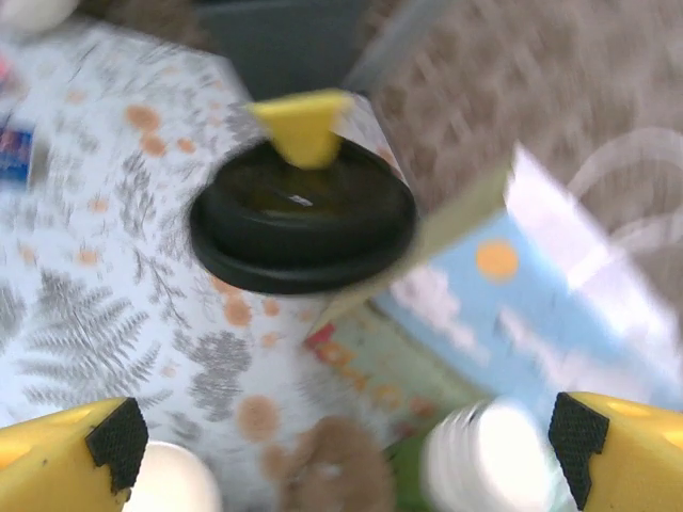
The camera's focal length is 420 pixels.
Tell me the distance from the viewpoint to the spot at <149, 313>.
It's 0.380 metres away.
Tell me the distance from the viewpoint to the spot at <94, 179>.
It's 0.412 metres away.
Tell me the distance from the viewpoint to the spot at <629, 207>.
It's 0.526 metres away.
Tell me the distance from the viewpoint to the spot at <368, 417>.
It's 0.459 metres away.
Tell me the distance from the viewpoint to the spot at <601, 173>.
It's 0.548 metres away.
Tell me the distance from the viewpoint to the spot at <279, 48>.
It's 0.136 metres away.
